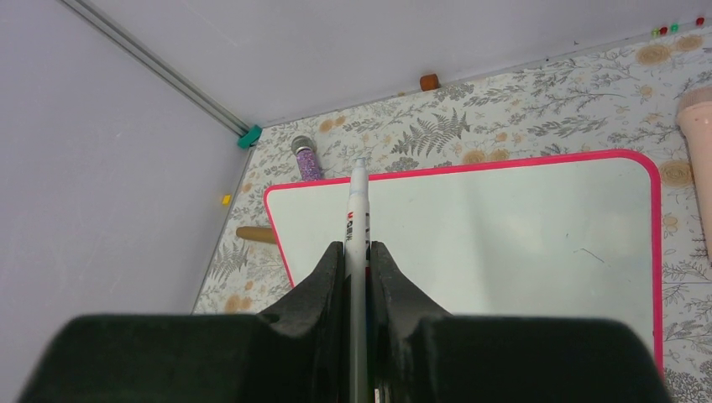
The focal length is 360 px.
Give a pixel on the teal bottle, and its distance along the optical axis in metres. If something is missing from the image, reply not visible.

not visible

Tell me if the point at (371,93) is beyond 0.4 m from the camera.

yes

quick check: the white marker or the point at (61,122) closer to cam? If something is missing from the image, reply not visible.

the white marker

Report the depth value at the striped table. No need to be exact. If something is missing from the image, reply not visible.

not visible

